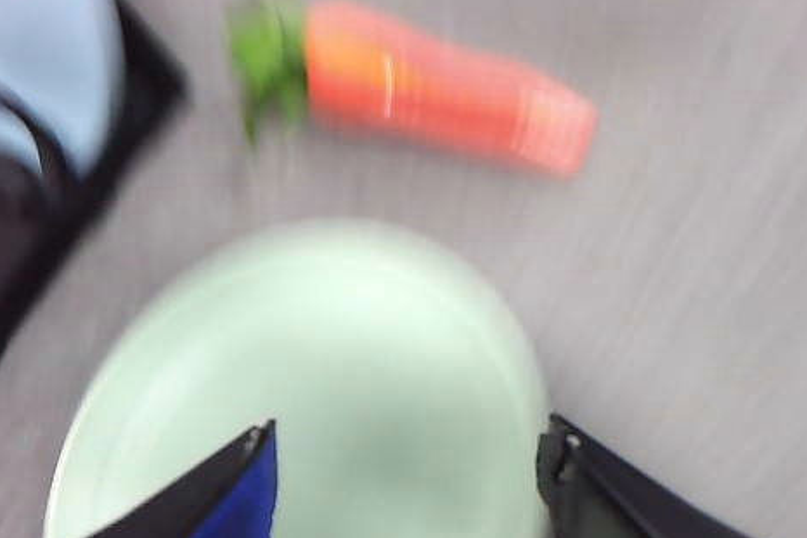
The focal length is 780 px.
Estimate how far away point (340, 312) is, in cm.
34.5
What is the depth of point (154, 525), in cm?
9.4
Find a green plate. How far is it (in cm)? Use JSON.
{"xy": [354, 334], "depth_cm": 34.2}
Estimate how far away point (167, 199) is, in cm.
41.1
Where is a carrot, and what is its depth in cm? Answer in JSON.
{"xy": [342, 63], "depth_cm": 36.2}
